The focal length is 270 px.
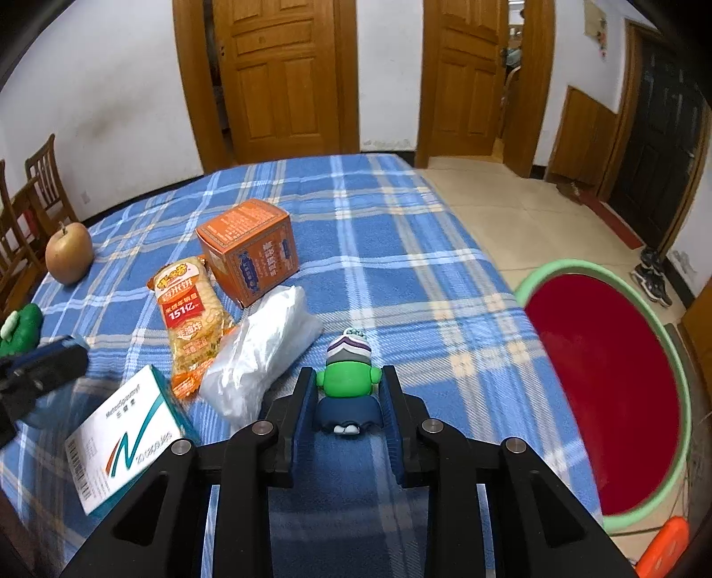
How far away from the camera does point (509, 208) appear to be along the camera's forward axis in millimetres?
1301

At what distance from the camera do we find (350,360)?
0.116m

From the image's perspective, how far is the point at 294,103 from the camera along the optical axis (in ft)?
4.535

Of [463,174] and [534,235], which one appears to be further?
[463,174]

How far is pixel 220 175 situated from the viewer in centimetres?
28.9

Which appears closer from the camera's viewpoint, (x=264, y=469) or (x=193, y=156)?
(x=264, y=469)

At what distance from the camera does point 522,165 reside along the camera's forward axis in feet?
5.240

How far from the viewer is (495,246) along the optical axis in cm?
107.3

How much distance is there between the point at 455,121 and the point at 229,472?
2.201 metres

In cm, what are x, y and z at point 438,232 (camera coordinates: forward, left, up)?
(20.9, -7.2, 5.8)

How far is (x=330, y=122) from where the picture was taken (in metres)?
1.474

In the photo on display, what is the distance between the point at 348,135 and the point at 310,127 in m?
0.306

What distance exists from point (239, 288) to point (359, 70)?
1550 mm

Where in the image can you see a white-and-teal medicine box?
[127,438]

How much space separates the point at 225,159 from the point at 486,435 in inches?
79.17

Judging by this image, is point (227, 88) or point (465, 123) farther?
point (465, 123)

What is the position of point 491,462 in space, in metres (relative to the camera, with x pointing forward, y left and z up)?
(0.063, -0.042, -0.046)

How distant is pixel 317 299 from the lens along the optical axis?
16.5 cm
